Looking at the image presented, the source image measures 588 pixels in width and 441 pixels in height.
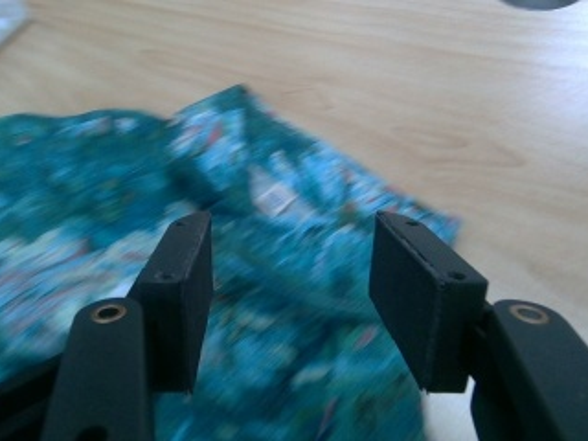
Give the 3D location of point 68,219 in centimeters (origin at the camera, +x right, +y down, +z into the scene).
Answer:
(-12.4, 0.0, 20.9)

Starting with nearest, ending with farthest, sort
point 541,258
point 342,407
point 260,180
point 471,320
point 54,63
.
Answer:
point 471,320
point 342,407
point 541,258
point 260,180
point 54,63

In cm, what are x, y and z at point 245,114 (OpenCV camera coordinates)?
(-2.9, -6.1, 23.0)

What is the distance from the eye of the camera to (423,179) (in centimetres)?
19.7

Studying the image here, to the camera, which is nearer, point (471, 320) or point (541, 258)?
point (471, 320)

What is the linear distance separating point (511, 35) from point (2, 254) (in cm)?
30.2

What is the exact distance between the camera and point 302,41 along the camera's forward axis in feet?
0.85

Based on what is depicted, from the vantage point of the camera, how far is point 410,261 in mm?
84

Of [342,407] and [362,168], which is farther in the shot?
[362,168]

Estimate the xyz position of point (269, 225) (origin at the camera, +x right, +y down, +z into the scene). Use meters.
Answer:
(-0.012, 0.002, 0.192)

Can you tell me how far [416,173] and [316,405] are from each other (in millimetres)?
116

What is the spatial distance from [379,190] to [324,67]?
0.10 m

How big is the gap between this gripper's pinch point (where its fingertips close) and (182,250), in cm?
3.7

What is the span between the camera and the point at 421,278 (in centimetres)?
8.0

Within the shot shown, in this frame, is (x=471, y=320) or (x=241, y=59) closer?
(x=471, y=320)

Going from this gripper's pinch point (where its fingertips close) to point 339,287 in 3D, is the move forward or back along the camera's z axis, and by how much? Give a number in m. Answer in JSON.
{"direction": "forward", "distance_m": 0.061}

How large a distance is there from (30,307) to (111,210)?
6.2 cm

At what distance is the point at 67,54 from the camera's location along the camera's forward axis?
301mm

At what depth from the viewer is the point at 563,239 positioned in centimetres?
17.3

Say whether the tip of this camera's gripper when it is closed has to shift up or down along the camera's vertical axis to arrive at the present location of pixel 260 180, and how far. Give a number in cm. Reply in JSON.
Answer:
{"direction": "up", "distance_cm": 2.7}

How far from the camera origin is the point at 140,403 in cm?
4.8

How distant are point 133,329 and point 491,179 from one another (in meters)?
0.18

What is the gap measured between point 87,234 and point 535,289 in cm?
20.9

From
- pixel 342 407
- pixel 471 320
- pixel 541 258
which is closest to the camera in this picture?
pixel 471 320

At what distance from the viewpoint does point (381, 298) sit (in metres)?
0.10

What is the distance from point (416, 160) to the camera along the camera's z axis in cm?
20.2

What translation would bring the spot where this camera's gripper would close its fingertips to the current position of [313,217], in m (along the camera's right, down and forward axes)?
(0.010, -0.008, 0.078)
